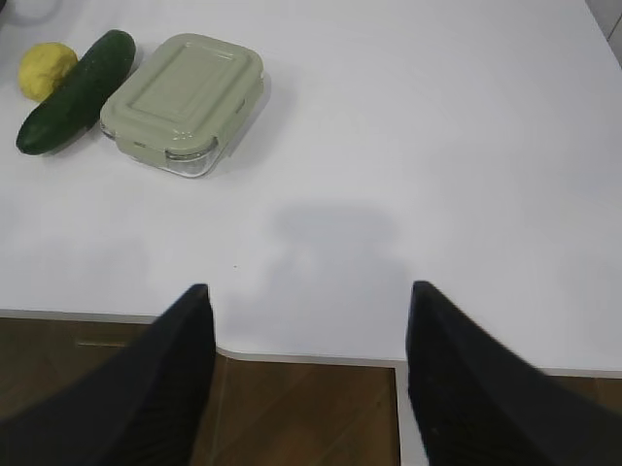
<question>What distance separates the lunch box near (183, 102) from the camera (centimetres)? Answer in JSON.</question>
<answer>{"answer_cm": 39.9}</answer>
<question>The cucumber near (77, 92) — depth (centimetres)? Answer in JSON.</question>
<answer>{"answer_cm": 43.6}</answer>
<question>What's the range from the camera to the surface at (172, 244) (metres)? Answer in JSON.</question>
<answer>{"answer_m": 0.389}</answer>
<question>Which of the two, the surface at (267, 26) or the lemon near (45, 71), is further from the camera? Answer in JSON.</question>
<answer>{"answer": "surface at (267, 26)"}</answer>
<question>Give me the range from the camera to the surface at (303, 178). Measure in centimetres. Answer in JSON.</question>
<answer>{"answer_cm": 43.3}</answer>
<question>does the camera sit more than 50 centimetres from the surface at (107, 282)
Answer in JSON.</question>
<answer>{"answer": false}</answer>
